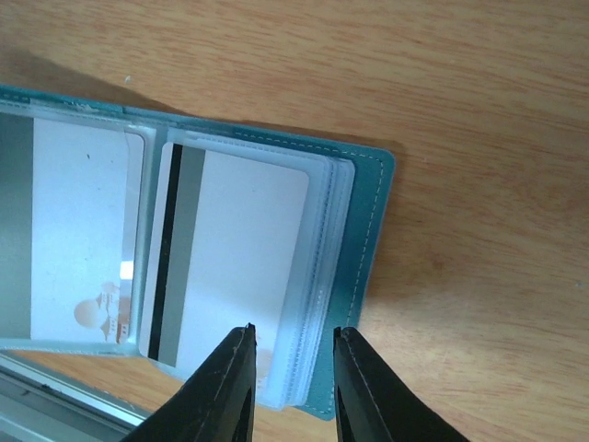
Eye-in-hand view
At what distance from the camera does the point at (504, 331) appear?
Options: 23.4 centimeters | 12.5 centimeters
12.5 centimeters

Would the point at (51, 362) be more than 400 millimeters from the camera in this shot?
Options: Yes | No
No

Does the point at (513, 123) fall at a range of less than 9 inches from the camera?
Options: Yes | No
Yes

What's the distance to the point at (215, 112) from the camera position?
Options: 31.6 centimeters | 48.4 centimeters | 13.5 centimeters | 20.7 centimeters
13.5 centimeters

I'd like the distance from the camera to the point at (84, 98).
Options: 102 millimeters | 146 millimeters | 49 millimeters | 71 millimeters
146 millimeters

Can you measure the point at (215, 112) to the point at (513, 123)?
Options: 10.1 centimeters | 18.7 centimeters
10.1 centimeters

